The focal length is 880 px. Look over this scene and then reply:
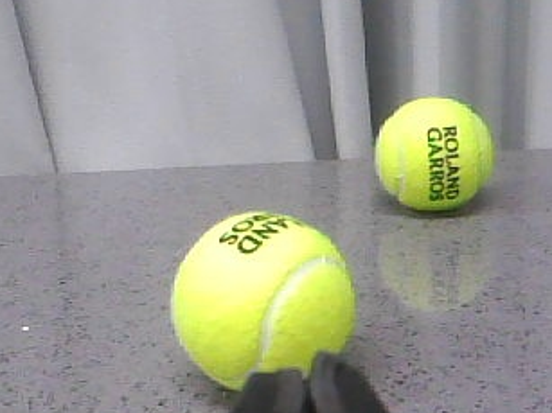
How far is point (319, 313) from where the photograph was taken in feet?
1.013

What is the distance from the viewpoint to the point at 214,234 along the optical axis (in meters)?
0.322

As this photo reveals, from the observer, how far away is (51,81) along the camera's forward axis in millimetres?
658

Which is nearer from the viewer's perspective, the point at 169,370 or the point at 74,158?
the point at 169,370

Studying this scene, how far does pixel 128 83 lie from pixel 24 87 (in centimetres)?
7.6

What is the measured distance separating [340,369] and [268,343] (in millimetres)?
189

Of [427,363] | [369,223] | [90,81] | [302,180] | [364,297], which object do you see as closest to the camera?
[427,363]

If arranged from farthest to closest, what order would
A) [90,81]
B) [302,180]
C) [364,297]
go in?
1. [90,81]
2. [302,180]
3. [364,297]

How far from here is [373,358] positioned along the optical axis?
35.3 centimetres

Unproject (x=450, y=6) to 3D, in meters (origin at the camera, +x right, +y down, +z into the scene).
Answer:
(0.124, -0.143, 0.629)

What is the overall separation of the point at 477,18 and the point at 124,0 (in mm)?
255

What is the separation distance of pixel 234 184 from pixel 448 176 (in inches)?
6.88

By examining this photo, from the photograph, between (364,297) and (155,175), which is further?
(155,175)

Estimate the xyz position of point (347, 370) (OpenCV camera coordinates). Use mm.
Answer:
(9, 22, 116)

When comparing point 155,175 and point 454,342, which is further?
point 155,175

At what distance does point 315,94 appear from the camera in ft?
2.158

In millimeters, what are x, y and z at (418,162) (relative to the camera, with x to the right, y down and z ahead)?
(80, -25, 493)

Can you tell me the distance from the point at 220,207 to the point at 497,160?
205mm

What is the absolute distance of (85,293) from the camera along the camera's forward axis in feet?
1.461

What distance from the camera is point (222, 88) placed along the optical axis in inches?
25.45

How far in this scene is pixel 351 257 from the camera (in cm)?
46.2

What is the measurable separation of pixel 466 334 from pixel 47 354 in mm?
179

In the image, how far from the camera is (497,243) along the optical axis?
46.5cm
